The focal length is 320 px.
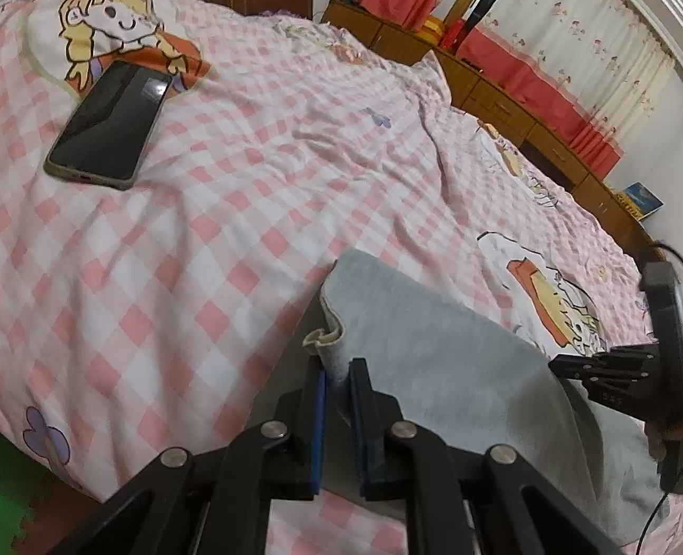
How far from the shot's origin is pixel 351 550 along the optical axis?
132 mm

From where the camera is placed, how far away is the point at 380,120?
46.0 cm

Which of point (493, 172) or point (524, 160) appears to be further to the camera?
point (524, 160)

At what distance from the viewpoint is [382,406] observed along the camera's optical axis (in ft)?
0.285

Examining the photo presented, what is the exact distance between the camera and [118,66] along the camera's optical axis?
0.211m

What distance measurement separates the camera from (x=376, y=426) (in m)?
0.076

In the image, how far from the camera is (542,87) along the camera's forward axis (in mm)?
1895

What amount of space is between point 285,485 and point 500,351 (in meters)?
0.200

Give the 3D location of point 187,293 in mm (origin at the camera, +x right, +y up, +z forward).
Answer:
(-81, -8, 156)

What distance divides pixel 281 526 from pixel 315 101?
1.523 ft

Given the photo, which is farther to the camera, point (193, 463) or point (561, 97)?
point (561, 97)

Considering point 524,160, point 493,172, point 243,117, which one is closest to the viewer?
point 243,117

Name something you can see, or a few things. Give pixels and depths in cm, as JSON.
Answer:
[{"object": "pink checked cover", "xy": [188, 250], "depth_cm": 16.5}, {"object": "black phone", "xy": [109, 131], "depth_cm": 18.9}]

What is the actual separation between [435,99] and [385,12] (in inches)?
57.01

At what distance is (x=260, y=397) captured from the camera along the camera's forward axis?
0.153 m

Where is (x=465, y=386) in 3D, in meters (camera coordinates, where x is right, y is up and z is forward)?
(0.080, -0.069, 0.187)

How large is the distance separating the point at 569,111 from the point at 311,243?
292.5 centimetres

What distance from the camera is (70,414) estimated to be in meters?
0.109
